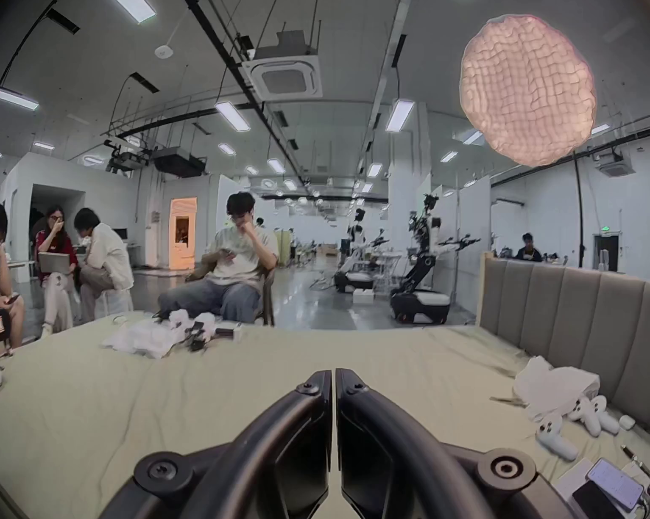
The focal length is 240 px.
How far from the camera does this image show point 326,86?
5064mm

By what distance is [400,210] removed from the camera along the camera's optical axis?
5.85 metres

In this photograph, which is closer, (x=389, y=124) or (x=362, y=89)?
(x=389, y=124)

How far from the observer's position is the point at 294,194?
303.67 inches

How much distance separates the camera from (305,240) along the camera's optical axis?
7409 mm

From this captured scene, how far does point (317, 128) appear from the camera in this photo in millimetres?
6758

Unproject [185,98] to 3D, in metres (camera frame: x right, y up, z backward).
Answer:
(-3.360, 3.833, -4.309)

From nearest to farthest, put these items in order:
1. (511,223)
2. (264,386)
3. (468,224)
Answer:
(264,386) → (468,224) → (511,223)

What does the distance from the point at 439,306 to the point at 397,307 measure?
480 mm

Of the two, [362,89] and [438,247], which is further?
[362,89]

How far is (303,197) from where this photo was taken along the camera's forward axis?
7636 millimetres

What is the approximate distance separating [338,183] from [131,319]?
297.64 inches

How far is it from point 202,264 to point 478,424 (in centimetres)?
188.3

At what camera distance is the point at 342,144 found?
7.24 metres

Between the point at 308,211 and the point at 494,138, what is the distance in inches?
272.29

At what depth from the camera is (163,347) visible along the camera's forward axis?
2.247 ft

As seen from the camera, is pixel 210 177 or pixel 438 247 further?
pixel 210 177

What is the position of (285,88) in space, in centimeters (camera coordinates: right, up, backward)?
(-63.9, 261.2, -307.2)

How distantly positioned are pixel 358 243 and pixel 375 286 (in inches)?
34.53

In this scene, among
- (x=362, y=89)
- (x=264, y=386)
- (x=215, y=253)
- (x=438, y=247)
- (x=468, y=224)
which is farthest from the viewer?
(x=362, y=89)

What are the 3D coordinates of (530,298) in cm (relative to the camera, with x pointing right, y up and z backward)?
(77.0, -14.0, -67.8)

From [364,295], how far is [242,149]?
6.55 meters

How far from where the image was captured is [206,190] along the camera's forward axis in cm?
681.8
